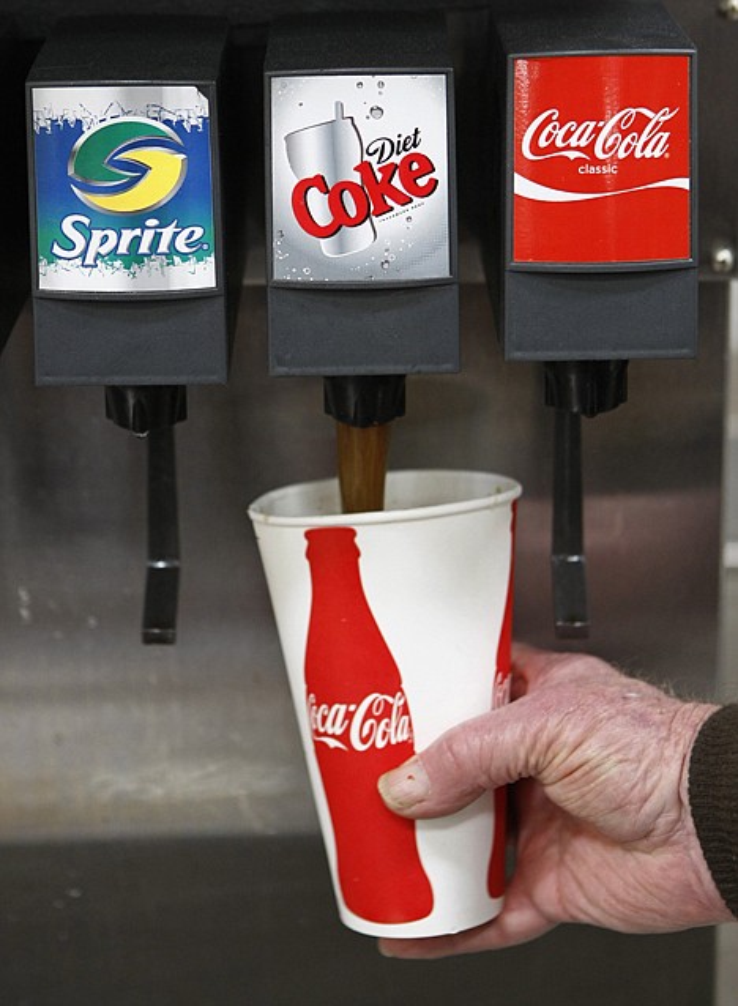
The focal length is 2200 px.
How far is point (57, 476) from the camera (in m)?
0.949
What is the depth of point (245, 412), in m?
0.947
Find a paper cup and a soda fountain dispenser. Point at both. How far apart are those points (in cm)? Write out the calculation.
Paper cup: at (395, 677), depth: about 85.9 cm
Soda fountain dispenser: at (136, 240), depth: about 76.8 cm
Gap across the image: about 18.4 cm
Depth gap = 85.9 - 76.8 = 9.1 cm
Total distance = sqrt(gap across the image^2 + depth gap^2) = sqrt(18.4^2 + 9.1^2) = 20.5 cm
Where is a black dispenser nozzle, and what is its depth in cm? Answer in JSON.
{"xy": [566, 524], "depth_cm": 90.7}
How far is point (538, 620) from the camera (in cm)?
97.1
